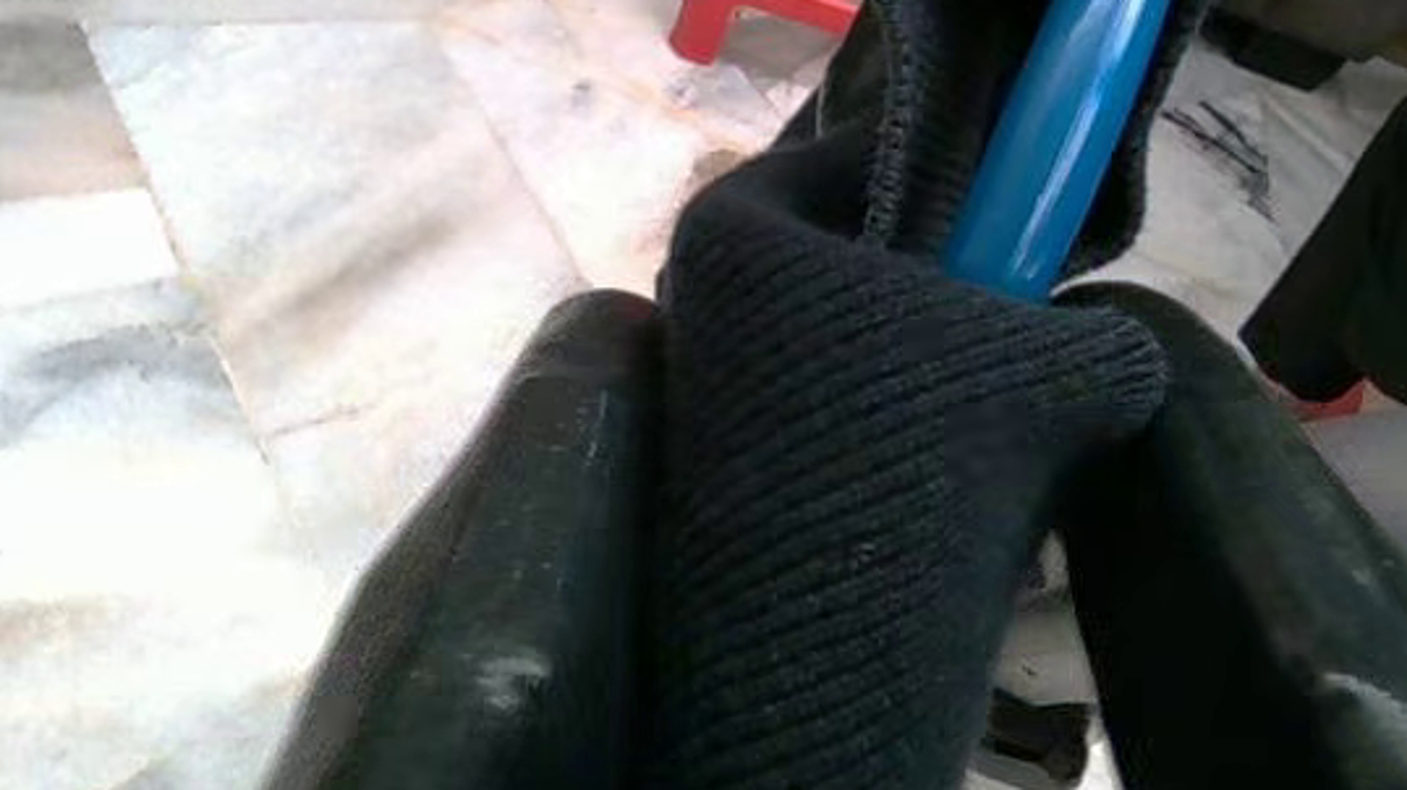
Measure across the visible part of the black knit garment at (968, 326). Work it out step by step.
Physical span ≈ 3.3 cm
Edges: (666, 304), (1151, 340)
Apparent span = sqrt((1151 - 666)^2 + (340 - 304)^2) = 486 px
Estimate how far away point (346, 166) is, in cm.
97.9
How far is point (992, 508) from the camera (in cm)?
6.5
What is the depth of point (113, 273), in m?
0.855
